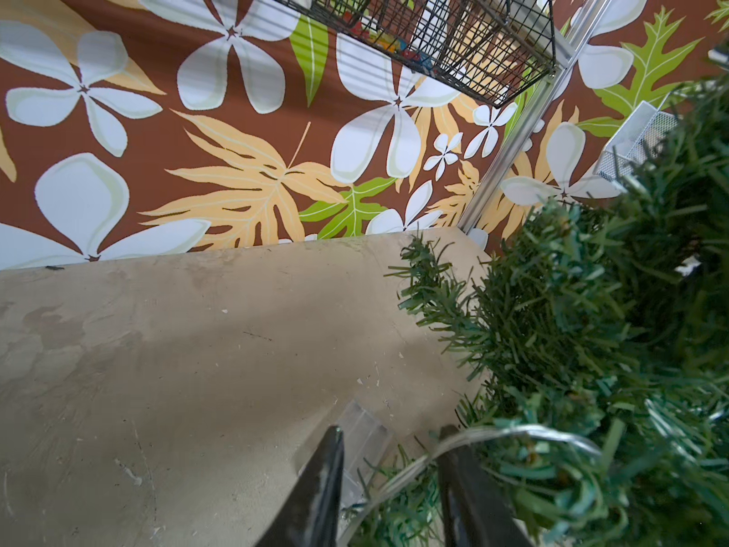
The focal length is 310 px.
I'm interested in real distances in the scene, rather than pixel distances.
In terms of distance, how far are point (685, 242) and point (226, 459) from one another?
30.7cm

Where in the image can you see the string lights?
(514,431)

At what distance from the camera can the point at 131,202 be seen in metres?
0.343

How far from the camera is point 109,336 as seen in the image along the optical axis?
0.965ft

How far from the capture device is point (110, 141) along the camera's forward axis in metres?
0.301

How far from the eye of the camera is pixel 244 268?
16.09 inches

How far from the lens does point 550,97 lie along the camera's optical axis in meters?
0.615

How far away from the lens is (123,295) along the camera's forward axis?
1.070 feet

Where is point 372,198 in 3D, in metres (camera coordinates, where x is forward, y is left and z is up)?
(0.547, -0.018, 0.126)

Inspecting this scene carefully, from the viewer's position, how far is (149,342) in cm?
30.1

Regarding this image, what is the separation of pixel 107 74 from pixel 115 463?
0.283 meters

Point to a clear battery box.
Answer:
(363,425)

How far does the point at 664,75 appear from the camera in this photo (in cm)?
48.0

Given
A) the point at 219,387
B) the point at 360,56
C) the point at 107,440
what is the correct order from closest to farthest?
1. the point at 107,440
2. the point at 219,387
3. the point at 360,56

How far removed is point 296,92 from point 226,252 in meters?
0.206

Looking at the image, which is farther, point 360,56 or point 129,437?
point 360,56

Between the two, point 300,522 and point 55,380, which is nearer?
point 300,522

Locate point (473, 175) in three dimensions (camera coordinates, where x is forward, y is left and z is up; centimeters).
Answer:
(69.8, -25.9, 21.6)

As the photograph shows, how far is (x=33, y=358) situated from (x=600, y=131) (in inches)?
33.36
